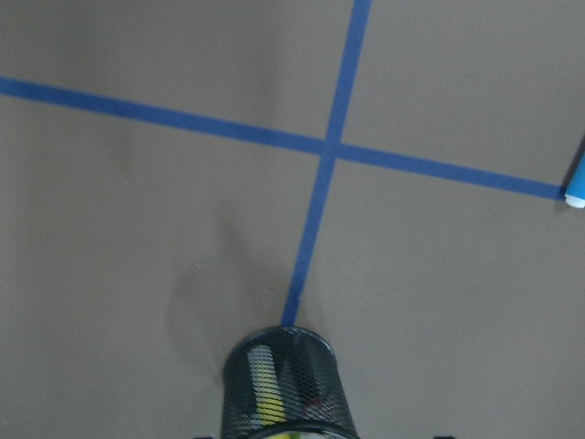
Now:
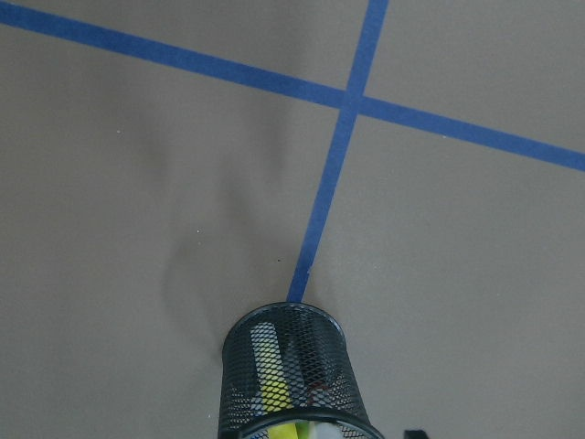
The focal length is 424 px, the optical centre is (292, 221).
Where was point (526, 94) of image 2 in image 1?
[483, 135]
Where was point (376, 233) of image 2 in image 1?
[358, 261]
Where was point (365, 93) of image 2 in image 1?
[341, 141]
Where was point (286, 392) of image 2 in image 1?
[281, 408]
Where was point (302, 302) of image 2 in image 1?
[294, 325]
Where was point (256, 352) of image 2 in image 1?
[254, 373]
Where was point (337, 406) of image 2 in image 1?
[326, 419]
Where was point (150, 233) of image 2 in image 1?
[157, 270]
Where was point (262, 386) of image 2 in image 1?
[258, 403]
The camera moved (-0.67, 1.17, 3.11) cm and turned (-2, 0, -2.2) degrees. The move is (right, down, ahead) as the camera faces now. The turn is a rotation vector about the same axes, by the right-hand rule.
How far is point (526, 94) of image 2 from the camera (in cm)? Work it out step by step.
In image 1: (483, 135)
Lens distortion: small
Without the rotation = (483, 135) rotated by (2, 0, 2.2) degrees = (488, 127)
Shift in x = 488 - 526 = -38 px
Pixels from centre = 488 - 292 = 196 px
Depth = (focal length · move right - pixels from centre · move ahead) / shift = (424 · (-0.67) - 196 · 3.11) / (-38) = (-284.08 - 609.56) / (-38) = -893.64 / (-38) = 23.5 cm
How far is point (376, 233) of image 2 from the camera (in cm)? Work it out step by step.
In image 1: (358, 261)
Lens distortion: small
Without the rotation = (358, 261) rotated by (2, 0, 2.2) degrees = (357, 249)
Shift in x = 357 - 376 = -19 px
Pixels from centre = 357 - 292 = 65 px
Depth = (focal length · move right - pixels from centre · move ahead) / shift = (424 · (-0.67) - 65 · 3.11) / (-19) = (-284.08 - 202.15) / (-19) = -486.23 / (-19) = 25.6 cm
